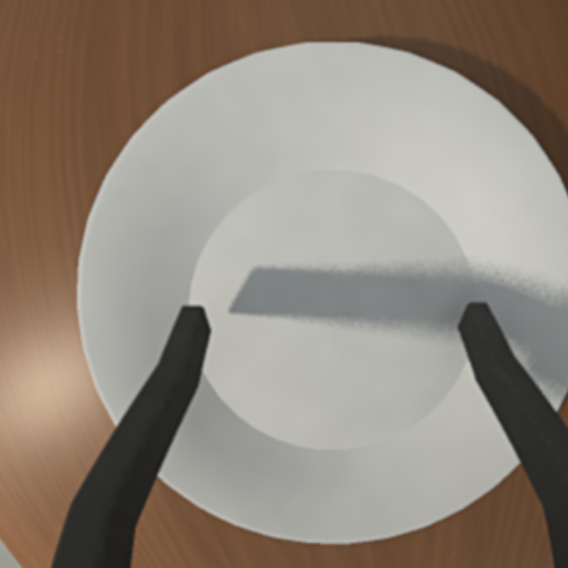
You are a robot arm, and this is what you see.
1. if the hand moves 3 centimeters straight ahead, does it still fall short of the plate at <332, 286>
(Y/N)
N
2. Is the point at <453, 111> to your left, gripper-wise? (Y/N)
N
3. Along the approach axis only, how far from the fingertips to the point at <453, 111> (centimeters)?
3.7 centimeters
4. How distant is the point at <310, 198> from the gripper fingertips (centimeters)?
4.5 centimeters
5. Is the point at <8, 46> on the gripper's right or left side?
left
